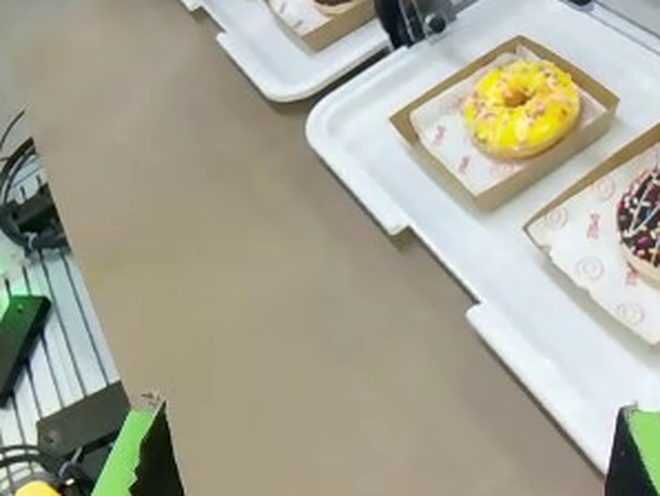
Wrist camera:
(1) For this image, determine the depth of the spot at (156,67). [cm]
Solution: Looks like 92cm.
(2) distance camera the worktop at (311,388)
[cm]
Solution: Looks like 57cm.
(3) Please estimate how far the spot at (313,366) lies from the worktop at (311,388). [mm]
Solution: Best guess: 17mm.
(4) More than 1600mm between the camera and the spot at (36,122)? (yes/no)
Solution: no
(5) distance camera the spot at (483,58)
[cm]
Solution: I'd estimate 67cm.
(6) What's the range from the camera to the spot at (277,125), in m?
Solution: Approximately 0.76m.
